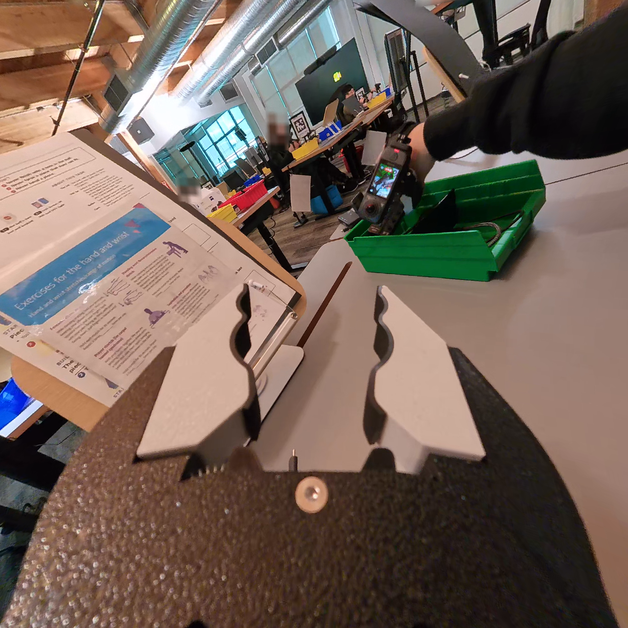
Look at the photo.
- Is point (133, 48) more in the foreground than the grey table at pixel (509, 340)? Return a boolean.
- false
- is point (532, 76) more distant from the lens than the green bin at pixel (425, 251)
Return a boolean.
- false
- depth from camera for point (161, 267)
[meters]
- That's 0.379 meters.
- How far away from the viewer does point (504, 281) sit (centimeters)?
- It's about 41.5 centimeters away.
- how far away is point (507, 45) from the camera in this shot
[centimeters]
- Estimated at 225.0 centimeters.
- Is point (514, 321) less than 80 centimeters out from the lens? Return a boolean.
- true
